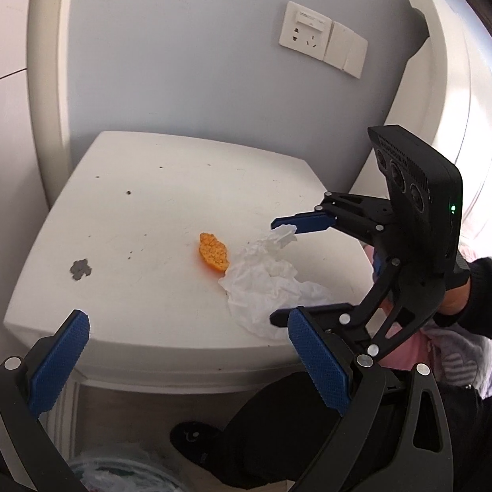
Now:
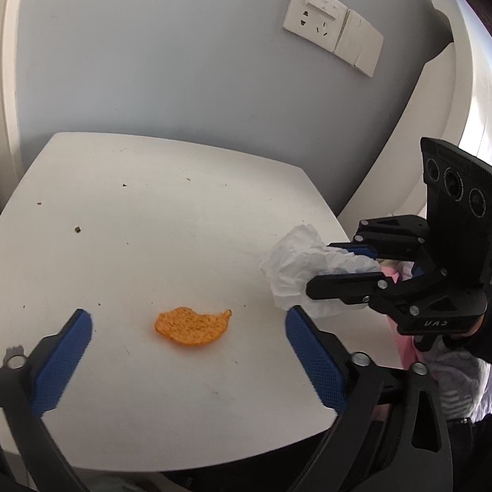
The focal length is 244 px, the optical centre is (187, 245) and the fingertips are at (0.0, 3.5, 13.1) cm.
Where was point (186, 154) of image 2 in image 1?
[210, 148]
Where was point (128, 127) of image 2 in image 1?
[161, 126]
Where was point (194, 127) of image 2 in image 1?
[215, 127]
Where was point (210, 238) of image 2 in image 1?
[228, 202]
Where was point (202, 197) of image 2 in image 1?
[222, 177]
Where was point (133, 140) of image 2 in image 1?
[166, 138]
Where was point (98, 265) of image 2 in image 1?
[144, 214]
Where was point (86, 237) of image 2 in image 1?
[135, 198]
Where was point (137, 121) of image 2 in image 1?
[168, 121]
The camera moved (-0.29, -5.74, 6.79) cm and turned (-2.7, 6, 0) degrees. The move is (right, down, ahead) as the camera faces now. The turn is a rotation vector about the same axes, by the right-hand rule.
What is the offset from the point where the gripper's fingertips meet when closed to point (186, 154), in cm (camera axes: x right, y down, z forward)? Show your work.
In image 1: (210, 148)
Lens distortion: too large to triangulate
Depth by eye: about 29.2 cm
Right of the camera: about -0.2 cm
Down from the camera: about -11.4 cm
From the fingertips = (right, down, depth) - fingertips = (-0.2, -11.4, 29.2) - (0.0, 3.5, 13.1) = (-0.2, -14.9, 16.1) cm
Is that point where the fingertips would close? no
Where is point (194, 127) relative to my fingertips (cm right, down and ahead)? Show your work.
In image 1: (215, 127)
Lens distortion: too large to triangulate
Depth by eye: about 30.8 cm
Right of the camera: about 0.9 cm
Down from the camera: about -16.2 cm
From the fingertips = (right, down, depth) - fingertips = (0.9, -16.2, 30.8) - (0.0, 3.5, 13.1) = (0.9, -19.7, 17.7) cm
Is that point where the fingertips would close? no
